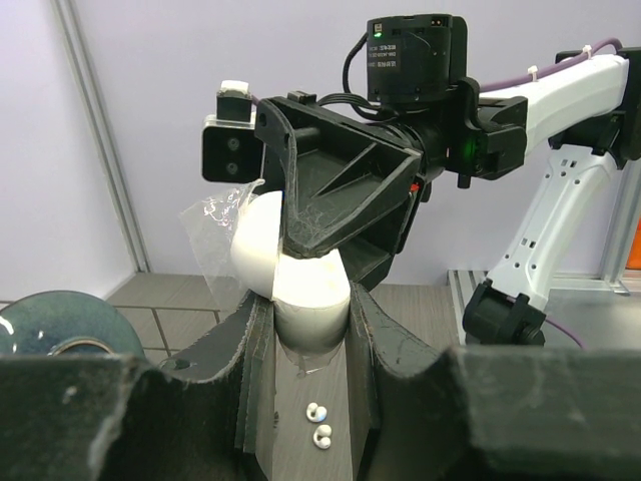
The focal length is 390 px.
Query: How far apart are the spot at pixel <139, 19> and the spot at pixel <7, 242> in real space, point to point? Roughly is fine.
Result: 0.46 meters
Query: What's the length of the vector from the spot at pixel <208, 20> to the spot at pixel <599, 123>? Roughly is fine.
Result: 0.64 meters
Query: Based on this photo, what's the distance between the spot at pixel <105, 52> and the spot at pixel <55, 186>? Roughly is fine.
Result: 0.28 meters
Query: From where this photo was taken, how far away is the spot at pixel <7, 242>? Roughly is fine.
Result: 0.65 meters
Query: Depth reading at the spot at pixel <55, 186>? Roughly is fine.
Result: 0.74 meters
Query: From the camera's viewpoint, is the spot at pixel <599, 123> closer in than the spot at pixel <381, 72>?
Result: No
Query: In this image, is the spot at pixel <105, 52> over 1 meter away from the camera?
Result: No
Query: Tell me the distance from the viewpoint to the spot at pixel <208, 20>. Roughly is fine.
Result: 0.70 meters
